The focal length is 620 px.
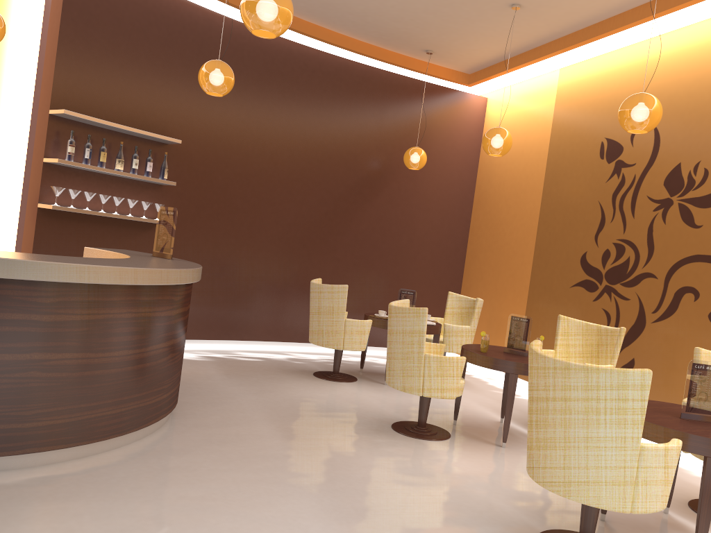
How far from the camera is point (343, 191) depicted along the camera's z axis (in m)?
8.04

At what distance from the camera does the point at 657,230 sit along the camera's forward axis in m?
5.83

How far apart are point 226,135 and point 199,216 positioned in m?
0.99

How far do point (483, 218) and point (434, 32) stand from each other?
2.65 m

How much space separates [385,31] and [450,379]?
14.9ft

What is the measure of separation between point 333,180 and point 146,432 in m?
4.68

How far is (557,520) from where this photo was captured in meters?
3.49

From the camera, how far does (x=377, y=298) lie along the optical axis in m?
8.39

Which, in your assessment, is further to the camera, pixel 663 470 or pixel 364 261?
pixel 364 261

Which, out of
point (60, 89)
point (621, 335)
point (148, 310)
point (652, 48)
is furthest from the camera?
point (652, 48)

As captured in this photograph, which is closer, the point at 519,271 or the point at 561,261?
the point at 561,261

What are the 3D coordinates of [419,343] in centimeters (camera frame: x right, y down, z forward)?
(47, 57, 458)

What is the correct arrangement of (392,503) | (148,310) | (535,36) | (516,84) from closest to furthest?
(392,503) < (148,310) < (535,36) < (516,84)

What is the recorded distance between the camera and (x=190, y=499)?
313cm

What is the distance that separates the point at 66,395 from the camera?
3311mm

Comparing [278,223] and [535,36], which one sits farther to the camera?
[278,223]

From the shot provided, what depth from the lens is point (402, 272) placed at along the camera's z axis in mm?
8522

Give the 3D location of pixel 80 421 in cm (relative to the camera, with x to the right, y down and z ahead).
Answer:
(-152, 86, 339)

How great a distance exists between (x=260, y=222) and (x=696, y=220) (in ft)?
15.2

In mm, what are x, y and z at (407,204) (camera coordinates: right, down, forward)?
(711, -854, 8466)

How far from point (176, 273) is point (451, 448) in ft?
7.79

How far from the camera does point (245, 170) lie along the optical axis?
7301mm

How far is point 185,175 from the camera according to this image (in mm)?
6830
